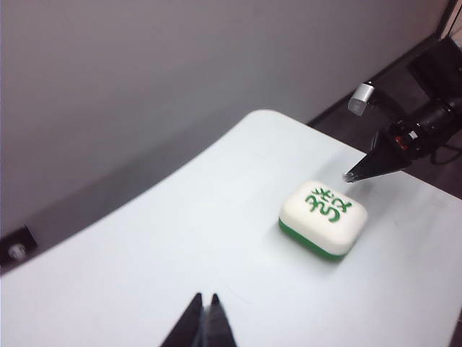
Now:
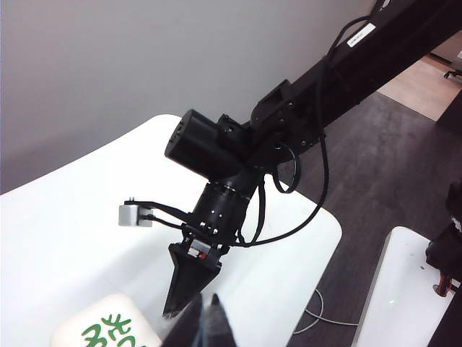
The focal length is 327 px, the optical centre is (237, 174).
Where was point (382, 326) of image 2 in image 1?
out of view
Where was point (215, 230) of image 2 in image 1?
moved
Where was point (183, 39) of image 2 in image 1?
[264, 26]
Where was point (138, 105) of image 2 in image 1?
[225, 103]
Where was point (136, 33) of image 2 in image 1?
[219, 29]
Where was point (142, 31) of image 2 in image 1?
[225, 26]
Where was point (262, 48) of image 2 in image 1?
[346, 21]
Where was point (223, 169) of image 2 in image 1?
moved
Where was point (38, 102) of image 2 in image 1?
[138, 111]
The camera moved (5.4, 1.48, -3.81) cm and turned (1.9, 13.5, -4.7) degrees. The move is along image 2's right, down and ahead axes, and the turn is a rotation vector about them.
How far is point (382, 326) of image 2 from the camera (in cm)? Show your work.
Match in image 1: out of view, so can't triangulate
Estimated depth ≈ 40.5 cm
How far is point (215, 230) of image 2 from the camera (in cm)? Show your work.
Match in image 1: it moved, so can't triangulate
Estimated depth ≈ 35.4 cm
